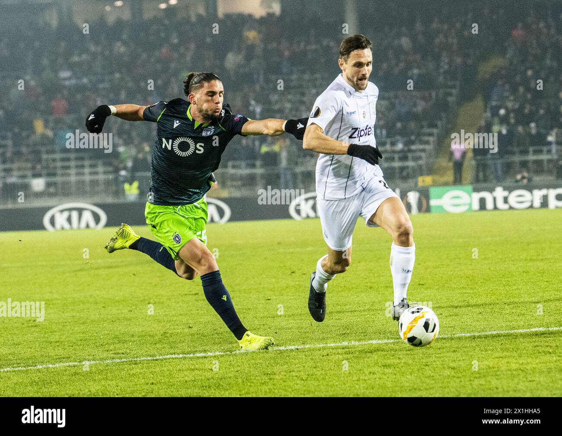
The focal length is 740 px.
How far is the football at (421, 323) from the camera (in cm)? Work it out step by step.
Endpoints: (418, 305), (418, 347)
True size ≈ 28.2 cm
Size in the image = 347 - 305 = 42 px
Depth = focal length * true size / size in the image = 740 * 28.2 / 42 = 496.9 cm
